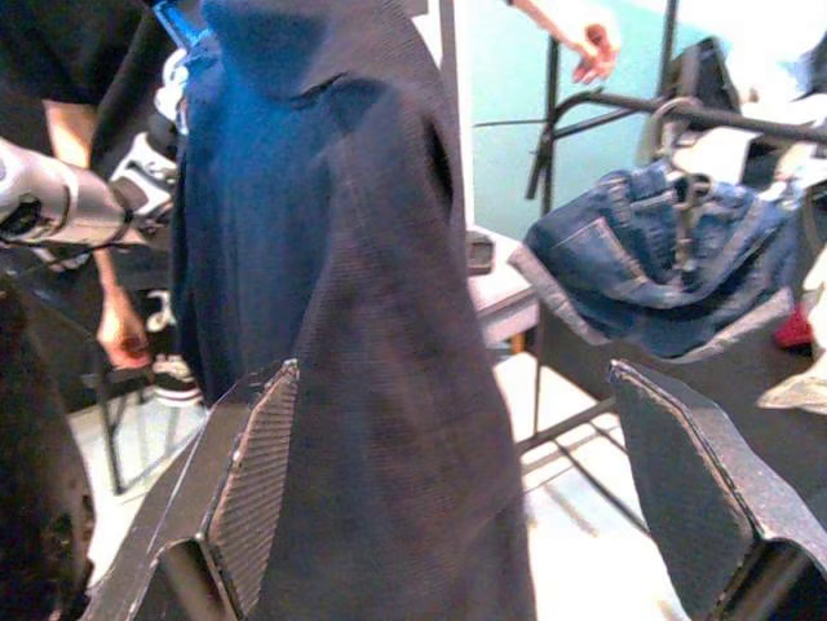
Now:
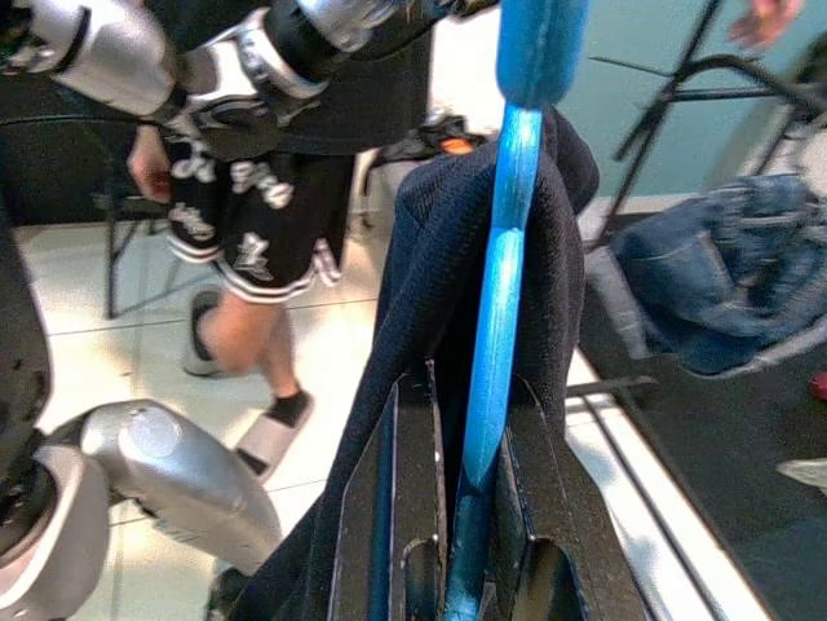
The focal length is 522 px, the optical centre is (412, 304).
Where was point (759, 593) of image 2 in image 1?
hidden
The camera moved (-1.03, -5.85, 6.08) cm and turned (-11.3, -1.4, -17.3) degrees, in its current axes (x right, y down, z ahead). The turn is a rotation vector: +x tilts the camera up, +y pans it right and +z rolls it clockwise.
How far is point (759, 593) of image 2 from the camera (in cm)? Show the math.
In image 1: hidden, so can't triangulate
Estimated depth ≈ 92.7 cm
